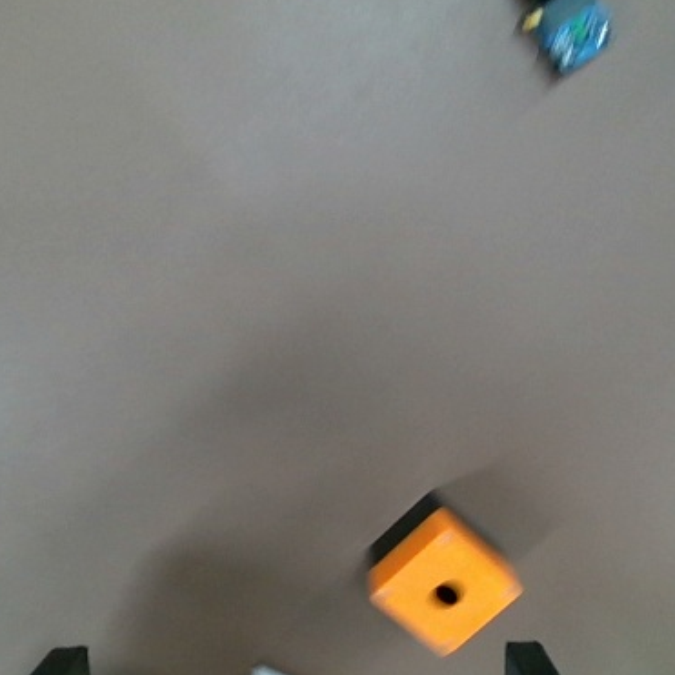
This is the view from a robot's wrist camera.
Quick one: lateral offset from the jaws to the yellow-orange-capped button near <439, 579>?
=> right by 80 mm
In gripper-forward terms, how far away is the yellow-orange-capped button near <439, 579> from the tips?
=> 318 mm
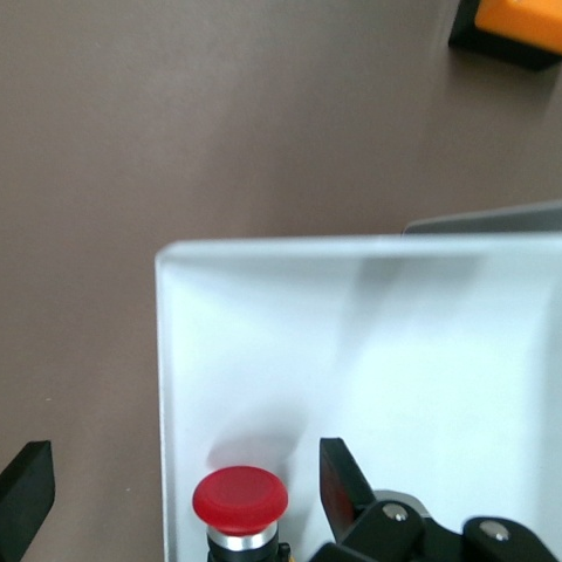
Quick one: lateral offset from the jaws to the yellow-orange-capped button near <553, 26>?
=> right by 221 mm
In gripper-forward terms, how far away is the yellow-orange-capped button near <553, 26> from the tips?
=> 138 mm
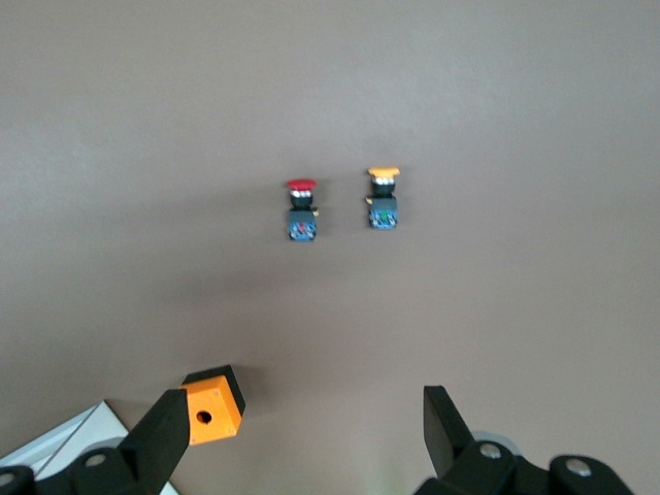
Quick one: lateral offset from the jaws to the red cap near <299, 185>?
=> left by 27 mm
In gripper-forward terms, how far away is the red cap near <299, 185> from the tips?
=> 355 mm
